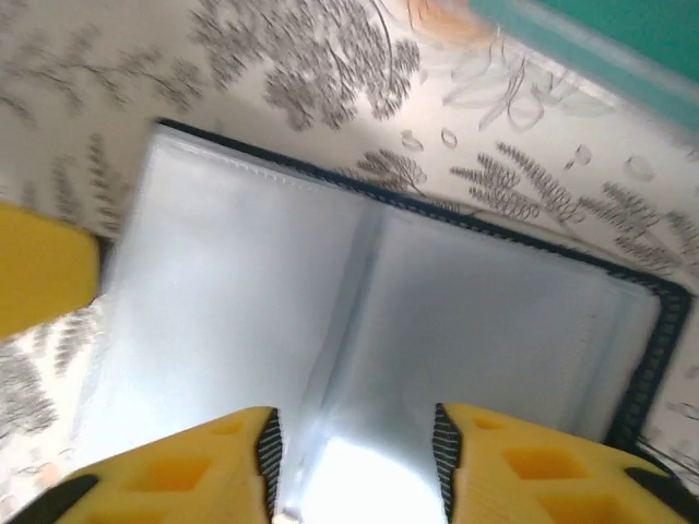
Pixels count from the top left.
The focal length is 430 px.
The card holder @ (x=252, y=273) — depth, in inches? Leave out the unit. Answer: 5.2
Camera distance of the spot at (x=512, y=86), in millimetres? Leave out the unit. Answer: 114
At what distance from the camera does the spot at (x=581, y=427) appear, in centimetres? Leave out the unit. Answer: 10.9
